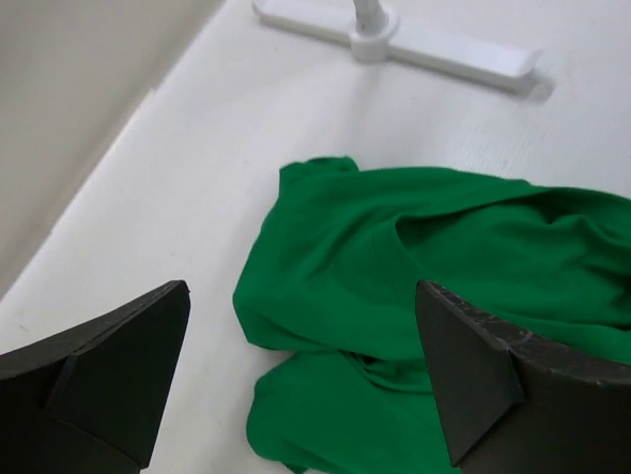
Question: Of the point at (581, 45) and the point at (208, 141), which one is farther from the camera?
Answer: The point at (208, 141).

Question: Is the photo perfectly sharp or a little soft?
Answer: A little soft

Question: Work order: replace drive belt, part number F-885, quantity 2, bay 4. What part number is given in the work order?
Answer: F-885

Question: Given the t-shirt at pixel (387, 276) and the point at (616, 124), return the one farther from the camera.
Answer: The point at (616, 124).

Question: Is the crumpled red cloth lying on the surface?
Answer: There is a crumpled cloth on the surface, but it is green, not red.

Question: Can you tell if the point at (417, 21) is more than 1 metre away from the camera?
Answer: No.

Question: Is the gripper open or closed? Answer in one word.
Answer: Open

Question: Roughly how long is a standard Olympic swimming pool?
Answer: An Olympic swimming pool is 50 metres long.

